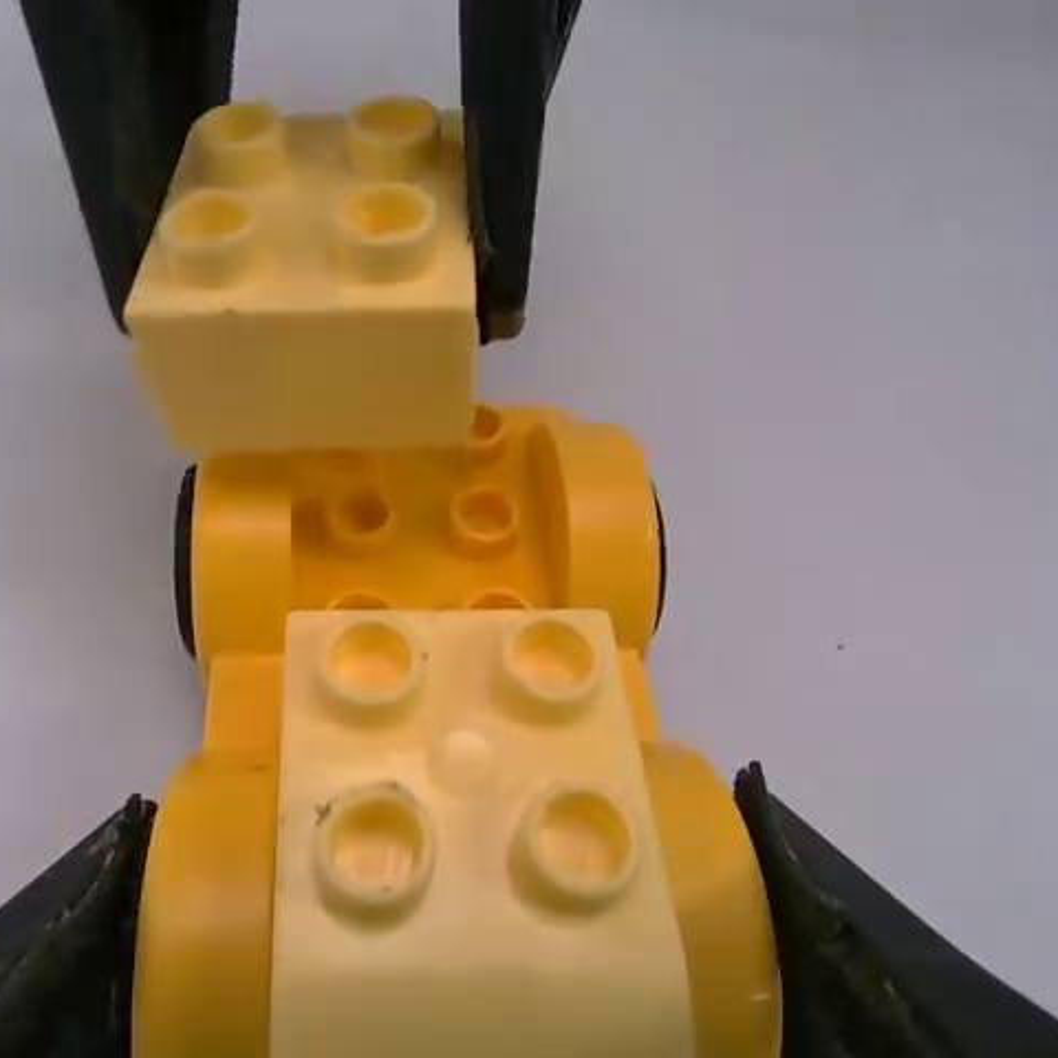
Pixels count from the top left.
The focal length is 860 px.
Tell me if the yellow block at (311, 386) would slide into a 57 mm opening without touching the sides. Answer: Yes
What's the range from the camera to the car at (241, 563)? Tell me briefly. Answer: Looks like 95 mm.
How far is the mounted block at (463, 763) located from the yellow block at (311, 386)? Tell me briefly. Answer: 39 mm or so.
